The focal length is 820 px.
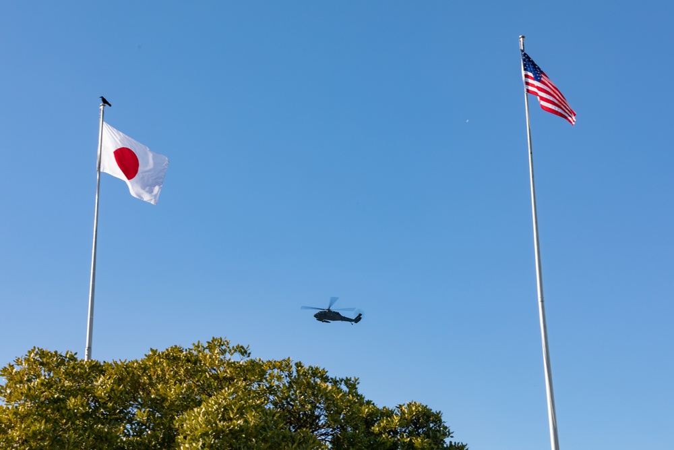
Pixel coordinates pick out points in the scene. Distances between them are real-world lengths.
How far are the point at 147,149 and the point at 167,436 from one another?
11361 mm

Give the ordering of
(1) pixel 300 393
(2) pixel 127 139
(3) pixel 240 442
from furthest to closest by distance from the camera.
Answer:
(2) pixel 127 139
(1) pixel 300 393
(3) pixel 240 442

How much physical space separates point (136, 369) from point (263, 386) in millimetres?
3422

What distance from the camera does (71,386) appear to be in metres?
20.2

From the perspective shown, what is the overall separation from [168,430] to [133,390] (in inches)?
76.4

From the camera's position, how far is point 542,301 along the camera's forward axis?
77.9 ft

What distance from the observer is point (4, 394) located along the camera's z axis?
67.1 feet

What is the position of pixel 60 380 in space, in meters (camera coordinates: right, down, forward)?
(-7.06, 3.96, 20.86)

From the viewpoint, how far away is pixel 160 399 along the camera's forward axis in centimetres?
2038

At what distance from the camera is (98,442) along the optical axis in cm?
1894

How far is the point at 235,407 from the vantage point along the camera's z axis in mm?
18422

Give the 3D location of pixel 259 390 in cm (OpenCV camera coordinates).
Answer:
(-201, 430, 2128)

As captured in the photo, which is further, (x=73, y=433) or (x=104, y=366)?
(x=104, y=366)

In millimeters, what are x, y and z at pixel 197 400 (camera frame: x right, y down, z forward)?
(-3470, 4349, 20281)

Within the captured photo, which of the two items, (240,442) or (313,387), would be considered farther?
(313,387)

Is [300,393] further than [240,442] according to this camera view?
Yes

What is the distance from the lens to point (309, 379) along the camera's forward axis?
71.1ft

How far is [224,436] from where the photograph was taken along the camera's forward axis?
18.0 m

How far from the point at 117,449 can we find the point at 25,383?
327 centimetres

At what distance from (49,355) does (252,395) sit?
560 cm

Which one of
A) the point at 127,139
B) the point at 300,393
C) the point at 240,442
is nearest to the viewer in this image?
the point at 240,442

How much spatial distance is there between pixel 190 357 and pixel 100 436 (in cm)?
359

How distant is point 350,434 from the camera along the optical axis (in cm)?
2053
